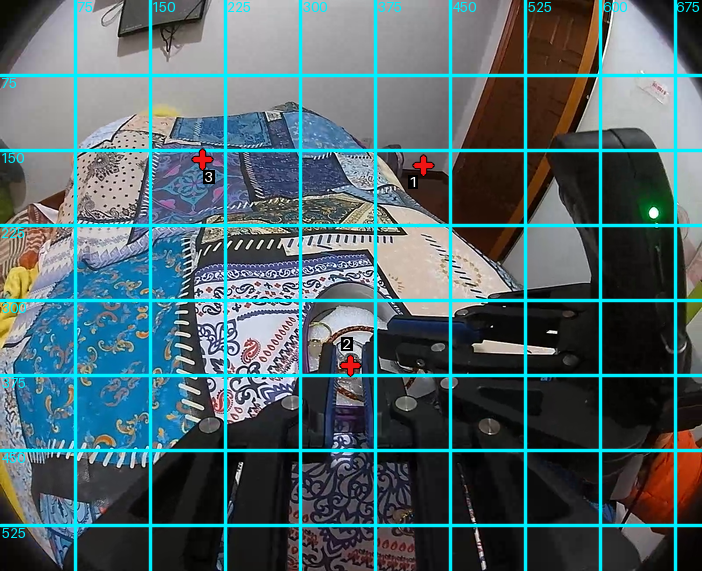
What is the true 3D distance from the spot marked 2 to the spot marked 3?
48cm.
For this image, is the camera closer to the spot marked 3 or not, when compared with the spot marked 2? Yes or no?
No.
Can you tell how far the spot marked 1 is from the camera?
195cm.
